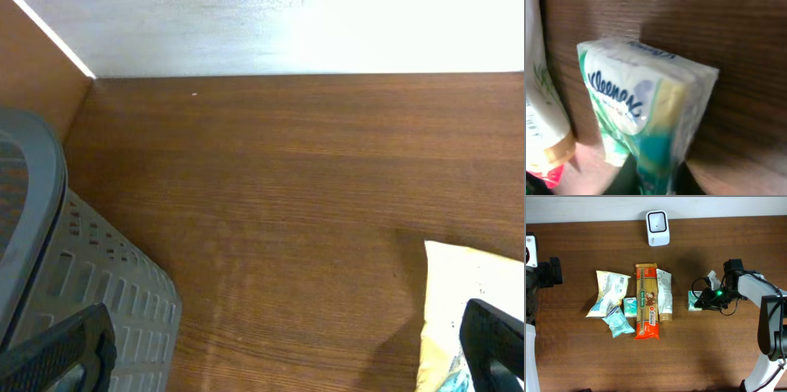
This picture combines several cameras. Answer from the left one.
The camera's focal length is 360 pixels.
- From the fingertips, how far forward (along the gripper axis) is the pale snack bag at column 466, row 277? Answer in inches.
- 8 inches
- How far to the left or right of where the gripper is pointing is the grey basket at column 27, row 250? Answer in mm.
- 122 millimeters to the left
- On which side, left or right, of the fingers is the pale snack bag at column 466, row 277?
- Right
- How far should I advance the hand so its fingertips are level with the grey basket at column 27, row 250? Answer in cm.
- 7 centimeters
